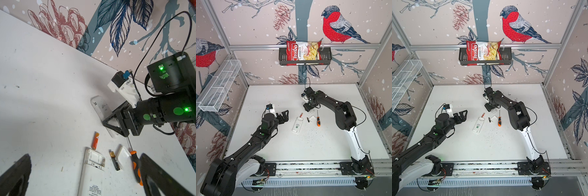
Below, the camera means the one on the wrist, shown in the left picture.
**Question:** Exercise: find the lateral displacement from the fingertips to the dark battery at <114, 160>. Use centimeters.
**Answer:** I'd say 8.5cm right.

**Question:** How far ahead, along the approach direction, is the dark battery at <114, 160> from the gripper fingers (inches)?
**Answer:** Approximately 5.1in.

